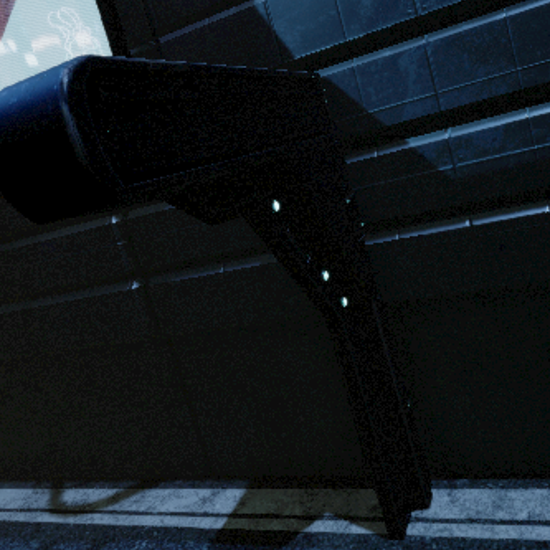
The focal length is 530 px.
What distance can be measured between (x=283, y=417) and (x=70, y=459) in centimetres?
411

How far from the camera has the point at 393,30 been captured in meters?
4.94

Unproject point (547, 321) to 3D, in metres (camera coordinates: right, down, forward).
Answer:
(2.85, 0.45, 5.45)

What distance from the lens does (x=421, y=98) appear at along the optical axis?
500 cm

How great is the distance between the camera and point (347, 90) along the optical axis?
5.27 meters

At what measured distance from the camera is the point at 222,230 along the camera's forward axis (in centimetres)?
644

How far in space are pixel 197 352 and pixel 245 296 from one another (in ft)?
4.44

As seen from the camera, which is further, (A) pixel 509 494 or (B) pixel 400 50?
(A) pixel 509 494

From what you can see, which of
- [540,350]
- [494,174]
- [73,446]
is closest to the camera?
[494,174]

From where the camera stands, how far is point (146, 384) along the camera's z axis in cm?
805

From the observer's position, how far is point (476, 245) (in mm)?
5275

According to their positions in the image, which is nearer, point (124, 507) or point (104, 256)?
point (104, 256)

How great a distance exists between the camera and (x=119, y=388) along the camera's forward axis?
8297 millimetres

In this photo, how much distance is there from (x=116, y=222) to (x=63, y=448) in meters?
4.25

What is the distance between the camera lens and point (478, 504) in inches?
237

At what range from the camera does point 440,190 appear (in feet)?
17.2

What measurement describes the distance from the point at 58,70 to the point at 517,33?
406 cm

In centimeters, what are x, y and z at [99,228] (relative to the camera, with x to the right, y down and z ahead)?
(-232, -67, 721)

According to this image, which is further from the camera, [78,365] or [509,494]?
[78,365]

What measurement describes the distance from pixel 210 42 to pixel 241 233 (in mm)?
2230

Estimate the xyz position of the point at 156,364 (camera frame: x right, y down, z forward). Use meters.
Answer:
(-1.66, 1.19, 7.85)

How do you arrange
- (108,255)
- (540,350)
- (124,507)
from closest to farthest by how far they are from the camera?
(540,350) < (108,255) < (124,507)

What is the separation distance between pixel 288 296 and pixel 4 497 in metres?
6.55
